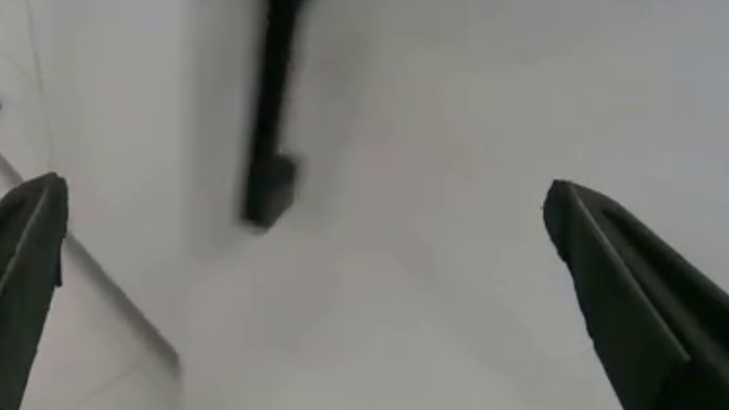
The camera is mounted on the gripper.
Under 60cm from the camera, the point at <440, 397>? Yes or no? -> yes
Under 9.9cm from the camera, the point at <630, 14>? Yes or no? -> no
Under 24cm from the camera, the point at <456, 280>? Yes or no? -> no
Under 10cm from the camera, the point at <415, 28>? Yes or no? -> no
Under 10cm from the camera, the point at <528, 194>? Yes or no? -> no
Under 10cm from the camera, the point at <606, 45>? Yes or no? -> no
